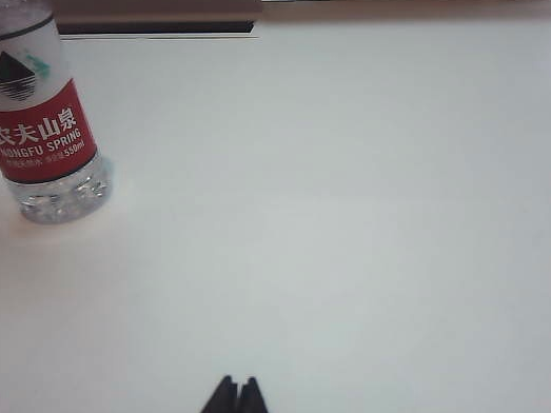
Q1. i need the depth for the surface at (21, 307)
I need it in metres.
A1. 0.276

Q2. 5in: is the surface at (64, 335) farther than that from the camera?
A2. yes

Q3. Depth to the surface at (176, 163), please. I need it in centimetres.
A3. 38.5

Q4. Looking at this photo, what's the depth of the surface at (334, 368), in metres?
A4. 0.228

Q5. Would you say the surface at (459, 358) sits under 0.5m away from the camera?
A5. yes

